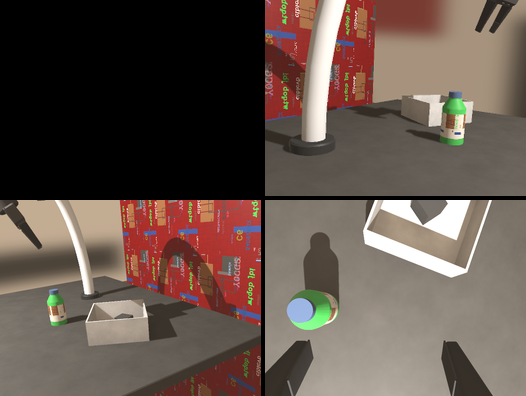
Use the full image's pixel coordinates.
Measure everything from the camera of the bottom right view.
**Question:** Looking at this photo, is the point at (435, 242) or the bottle @ (312, 309) farther from where the picture was taken?
**Answer:** point at (435, 242)

**Question:** How far away does the bin @ (430, 237) sit from the point where this was shot? In cm, please. Digits only.
**Answer:** 40.5

**Question:** Can you tell how far the cube @ (427, 209) is from the camera? In cm, please. Digits only.
**Answer:** 36.3

**Question:** What's the z-distance of the point at (319, 380) from the camera? In cm, please. Digits only.
**Answer:** 38.1

